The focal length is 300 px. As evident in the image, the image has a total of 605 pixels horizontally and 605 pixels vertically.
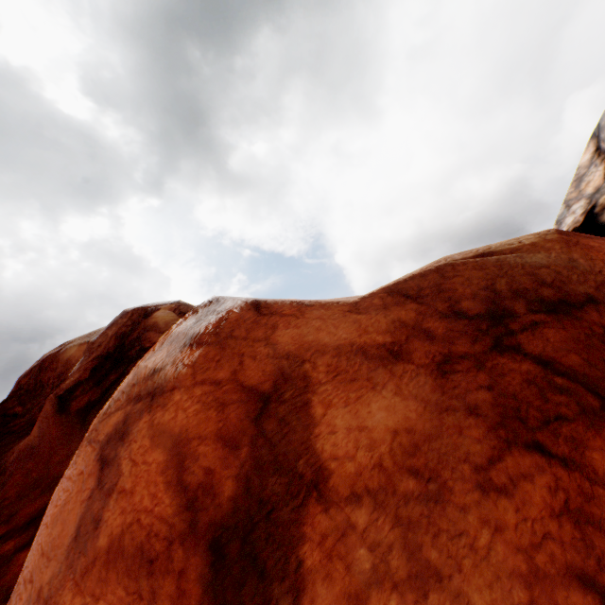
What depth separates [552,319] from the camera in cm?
324

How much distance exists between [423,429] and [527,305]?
6.56ft

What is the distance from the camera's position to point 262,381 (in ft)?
9.69

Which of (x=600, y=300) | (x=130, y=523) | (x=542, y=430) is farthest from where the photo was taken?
(x=600, y=300)

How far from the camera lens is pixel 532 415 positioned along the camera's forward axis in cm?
263

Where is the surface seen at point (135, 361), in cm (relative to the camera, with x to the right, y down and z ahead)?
(-363, 129, 659)

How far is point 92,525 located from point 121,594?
74 centimetres

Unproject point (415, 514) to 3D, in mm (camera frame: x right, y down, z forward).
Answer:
(791, 1485, 2117)

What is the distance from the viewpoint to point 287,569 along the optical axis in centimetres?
179

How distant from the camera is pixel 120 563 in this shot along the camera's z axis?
2111mm

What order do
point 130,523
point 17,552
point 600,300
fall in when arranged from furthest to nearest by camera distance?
1. point 17,552
2. point 600,300
3. point 130,523

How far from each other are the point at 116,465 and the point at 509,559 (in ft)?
10.0

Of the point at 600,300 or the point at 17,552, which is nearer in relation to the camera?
the point at 600,300

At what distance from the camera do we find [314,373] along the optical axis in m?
3.05

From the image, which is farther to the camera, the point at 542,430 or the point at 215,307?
the point at 215,307

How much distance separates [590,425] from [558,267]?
2031 mm

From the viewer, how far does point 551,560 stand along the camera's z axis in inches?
68.7

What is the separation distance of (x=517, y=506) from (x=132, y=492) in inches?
112

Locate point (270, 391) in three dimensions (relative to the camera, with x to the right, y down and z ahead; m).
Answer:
(-0.29, 0.83, 2.81)

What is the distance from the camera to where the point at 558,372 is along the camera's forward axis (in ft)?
9.22

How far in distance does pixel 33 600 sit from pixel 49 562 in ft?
0.82

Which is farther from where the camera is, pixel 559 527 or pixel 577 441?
pixel 577 441

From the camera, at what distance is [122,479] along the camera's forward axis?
2.59 m
